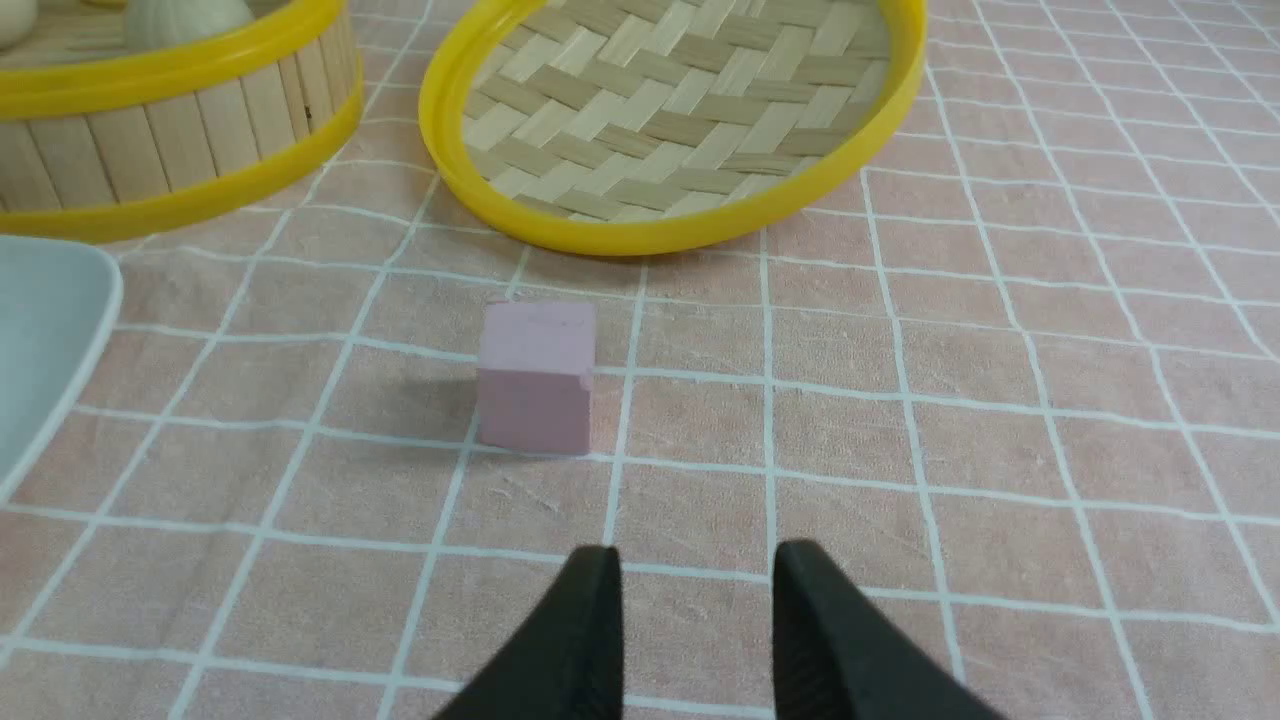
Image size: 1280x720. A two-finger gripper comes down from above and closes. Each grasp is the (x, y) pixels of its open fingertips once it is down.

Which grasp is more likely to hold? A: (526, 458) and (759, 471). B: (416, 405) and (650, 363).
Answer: B

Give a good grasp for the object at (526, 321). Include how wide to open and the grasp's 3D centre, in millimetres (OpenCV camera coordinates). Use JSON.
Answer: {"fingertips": [[455, 393], [625, 402]], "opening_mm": 54, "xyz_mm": [-38, 7, 290]}

